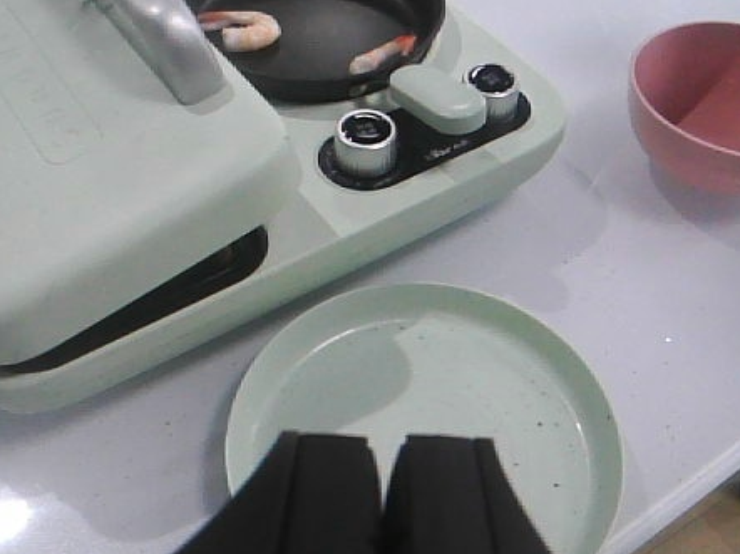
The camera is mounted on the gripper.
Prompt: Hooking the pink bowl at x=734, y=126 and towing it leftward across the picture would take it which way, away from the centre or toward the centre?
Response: Toward the centre

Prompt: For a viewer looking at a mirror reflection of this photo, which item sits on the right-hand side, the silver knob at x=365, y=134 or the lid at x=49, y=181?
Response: The lid

